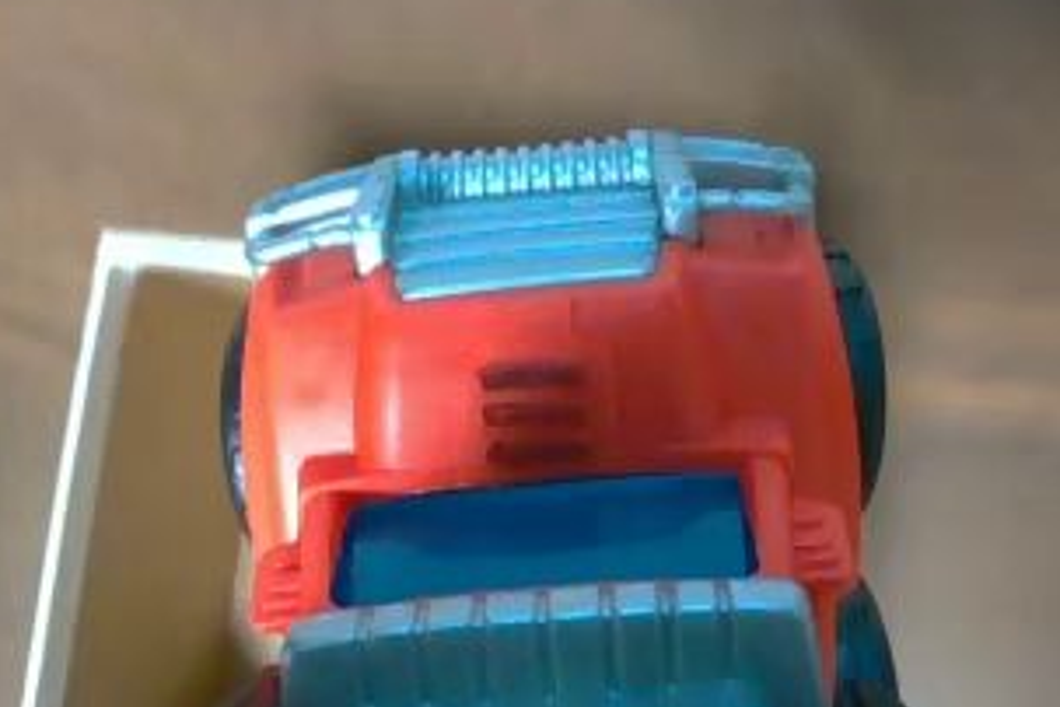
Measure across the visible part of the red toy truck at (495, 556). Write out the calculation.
Real span ≈ 4.9 cm
Endpoints: (257, 556), (855, 556)
Apparent span = 855 - 257 = 598 px
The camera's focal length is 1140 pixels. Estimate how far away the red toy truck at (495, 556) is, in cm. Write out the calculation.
Distance = focal length × real span / apparent span = 1140 × 4.9 / 598 = 9.3 cm
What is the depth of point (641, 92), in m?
0.371
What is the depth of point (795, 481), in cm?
9.3
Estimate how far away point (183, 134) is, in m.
0.401
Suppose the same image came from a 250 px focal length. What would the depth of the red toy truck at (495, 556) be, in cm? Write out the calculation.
Distance = focal length × real span / apparent span = 250 × 4.9 / 598 = 2.0 cm
